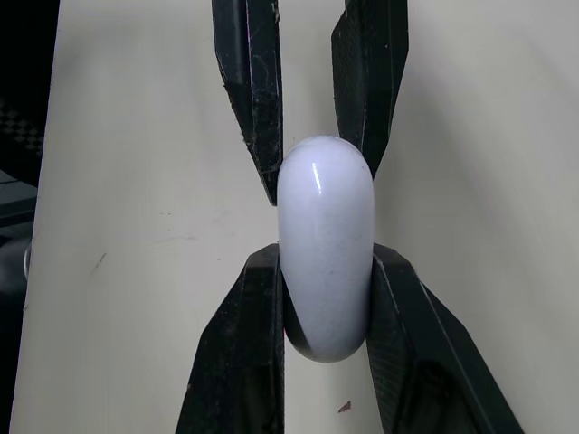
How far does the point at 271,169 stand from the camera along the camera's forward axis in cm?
8.8

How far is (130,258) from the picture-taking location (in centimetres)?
20.8

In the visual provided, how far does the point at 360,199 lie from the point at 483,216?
0.507 feet

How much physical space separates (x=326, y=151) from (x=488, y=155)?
17.5cm

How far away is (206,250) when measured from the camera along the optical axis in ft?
0.667

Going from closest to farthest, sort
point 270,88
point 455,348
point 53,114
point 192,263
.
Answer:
point 455,348 → point 270,88 → point 192,263 → point 53,114

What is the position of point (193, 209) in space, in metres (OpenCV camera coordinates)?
(-0.059, -0.006, 0.214)

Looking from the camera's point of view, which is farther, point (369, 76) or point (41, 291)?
point (41, 291)

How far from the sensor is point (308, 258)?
0.070 meters

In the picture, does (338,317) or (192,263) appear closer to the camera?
(338,317)

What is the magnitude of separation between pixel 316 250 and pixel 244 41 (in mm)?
51

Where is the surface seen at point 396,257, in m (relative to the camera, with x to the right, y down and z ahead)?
(0.023, 0.008, 0.077)

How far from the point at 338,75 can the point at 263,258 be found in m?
0.063

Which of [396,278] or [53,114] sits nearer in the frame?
[396,278]

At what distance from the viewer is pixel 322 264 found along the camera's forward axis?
6.9cm

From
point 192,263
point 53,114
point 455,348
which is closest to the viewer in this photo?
point 455,348

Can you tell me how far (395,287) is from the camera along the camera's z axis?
6.8cm

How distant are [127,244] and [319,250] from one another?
17.6cm

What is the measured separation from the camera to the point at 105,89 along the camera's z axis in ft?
0.853

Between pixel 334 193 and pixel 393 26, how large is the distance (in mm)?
50

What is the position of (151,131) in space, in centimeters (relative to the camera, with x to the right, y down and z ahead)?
(-9.5, -6.0, 24.0)

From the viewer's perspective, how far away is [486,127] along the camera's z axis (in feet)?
0.700

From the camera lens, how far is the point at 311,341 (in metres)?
0.074
